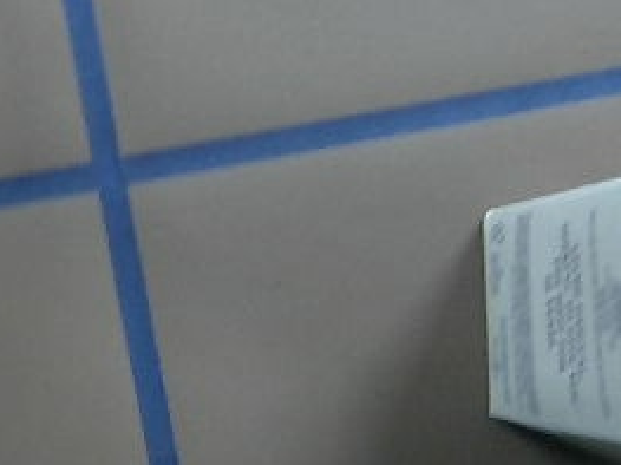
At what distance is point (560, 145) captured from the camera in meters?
0.419

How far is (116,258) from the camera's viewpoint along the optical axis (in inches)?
14.75

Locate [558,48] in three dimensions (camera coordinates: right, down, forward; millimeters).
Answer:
(91, -68, 422)

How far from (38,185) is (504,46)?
178 mm

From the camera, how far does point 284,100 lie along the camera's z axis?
1.294ft

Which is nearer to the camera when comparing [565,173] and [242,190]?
[242,190]

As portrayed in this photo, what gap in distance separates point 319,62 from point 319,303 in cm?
8.7

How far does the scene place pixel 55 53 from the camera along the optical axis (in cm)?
37.6

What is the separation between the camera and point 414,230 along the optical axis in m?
0.402

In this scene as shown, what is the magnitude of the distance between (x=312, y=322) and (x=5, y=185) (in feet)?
0.385

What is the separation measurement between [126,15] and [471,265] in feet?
0.500

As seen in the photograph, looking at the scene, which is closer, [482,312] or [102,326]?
[102,326]

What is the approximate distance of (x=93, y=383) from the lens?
36.9 cm

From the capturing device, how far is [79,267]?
0.371 metres

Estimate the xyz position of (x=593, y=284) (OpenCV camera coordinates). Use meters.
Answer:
(0.079, 0.015, 0.325)

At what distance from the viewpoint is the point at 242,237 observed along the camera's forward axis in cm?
38.6

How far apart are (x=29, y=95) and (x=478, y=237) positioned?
0.551ft

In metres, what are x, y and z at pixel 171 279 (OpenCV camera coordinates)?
(-0.048, 0.016, 0.379)

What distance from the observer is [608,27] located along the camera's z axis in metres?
0.428

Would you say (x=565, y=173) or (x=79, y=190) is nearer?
(x=79, y=190)

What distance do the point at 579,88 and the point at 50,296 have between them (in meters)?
0.209
